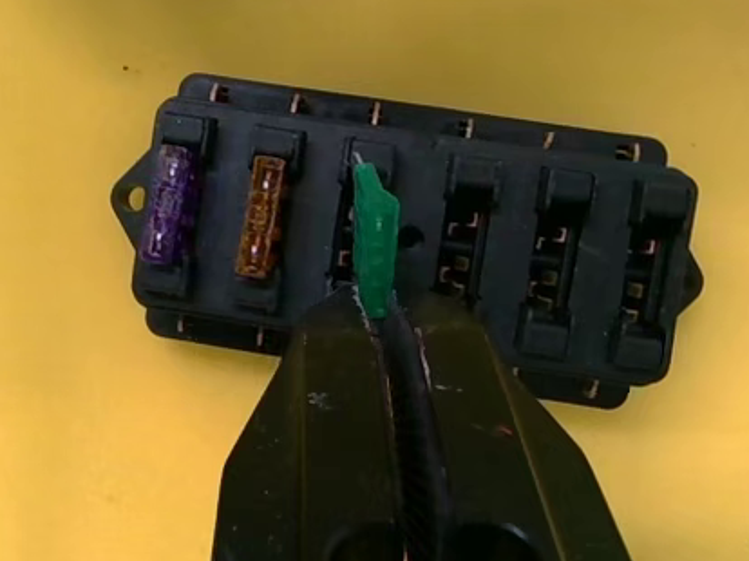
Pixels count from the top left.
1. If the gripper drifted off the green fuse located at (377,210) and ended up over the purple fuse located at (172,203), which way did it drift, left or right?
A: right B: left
B
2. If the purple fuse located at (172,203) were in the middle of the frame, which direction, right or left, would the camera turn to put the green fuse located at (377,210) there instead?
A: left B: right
B
